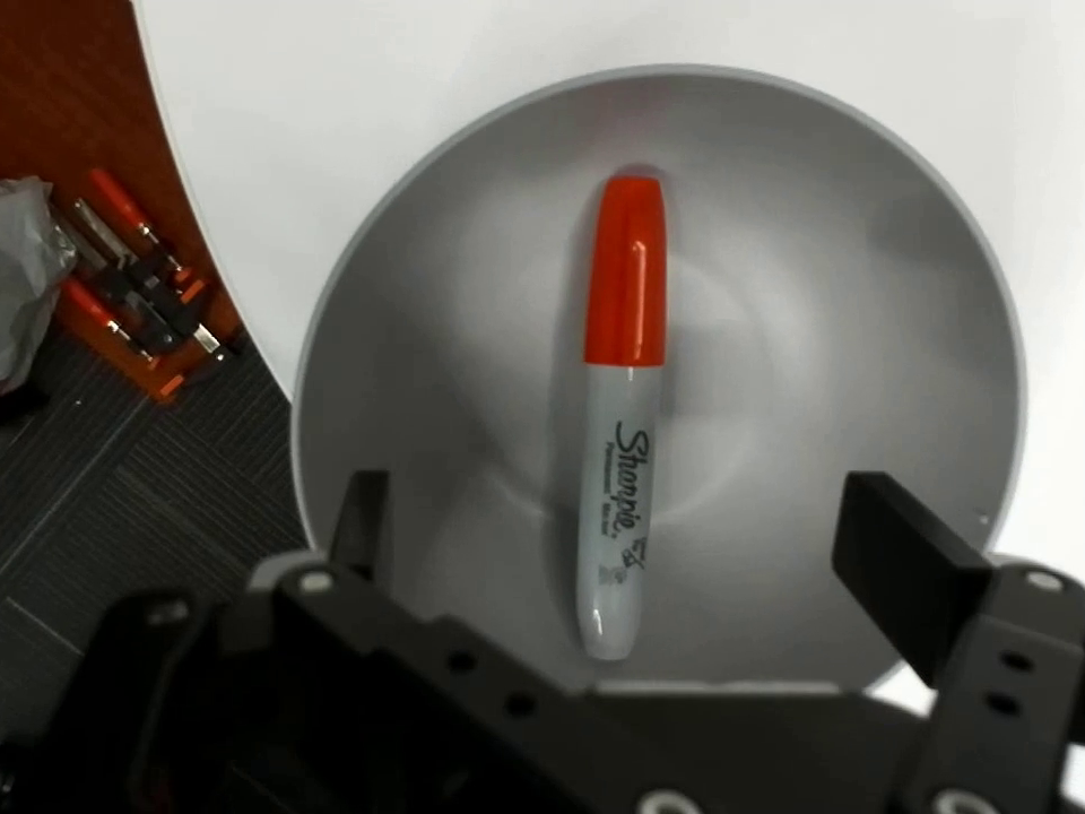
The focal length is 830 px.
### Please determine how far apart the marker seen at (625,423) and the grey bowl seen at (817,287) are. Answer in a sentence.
As the crow flies, the marker to the grey bowl is 0.066 meters.

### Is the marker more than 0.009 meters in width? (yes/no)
Yes.

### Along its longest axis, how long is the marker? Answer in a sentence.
The estimate for the length of the marker is 0.136 meters.

